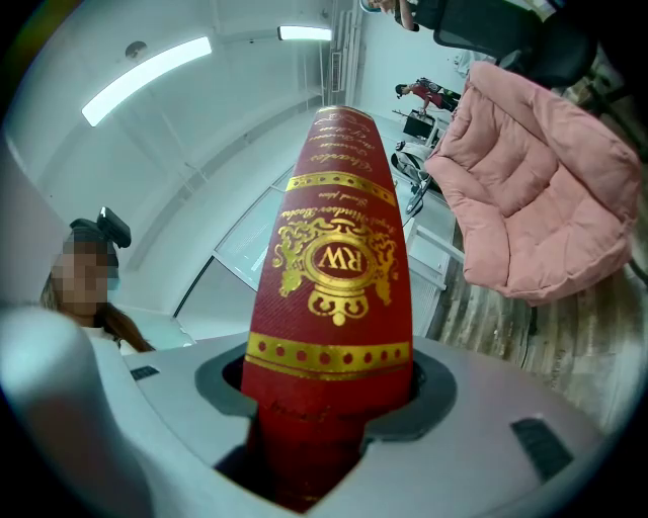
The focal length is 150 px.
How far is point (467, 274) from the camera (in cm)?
39.0
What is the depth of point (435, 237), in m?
0.878
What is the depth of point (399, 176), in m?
1.769
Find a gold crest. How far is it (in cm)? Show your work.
Location: (345, 258)
Opposite edges: (322, 316), (346, 220)
Apparent span = √((346 − 322)² + (316 − 220)²) = 99 px
True span ≈ 4.3 cm
Depth = focal length × true span / apparent span = 150 × 4.3 / 99 = 6.5 cm
